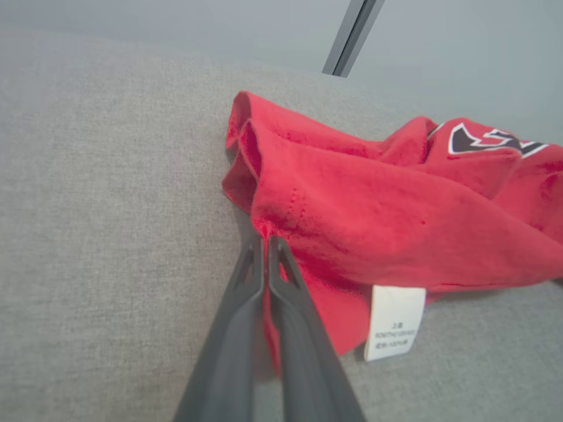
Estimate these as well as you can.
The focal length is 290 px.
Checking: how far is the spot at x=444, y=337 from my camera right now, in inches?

5.7 in

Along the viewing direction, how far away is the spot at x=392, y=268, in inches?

4.6 in

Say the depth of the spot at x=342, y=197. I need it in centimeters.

11.6 cm

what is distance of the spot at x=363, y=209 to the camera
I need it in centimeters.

11.7 cm

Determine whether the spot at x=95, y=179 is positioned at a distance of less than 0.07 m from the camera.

nope

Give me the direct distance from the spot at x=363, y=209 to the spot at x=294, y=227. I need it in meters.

0.031 m

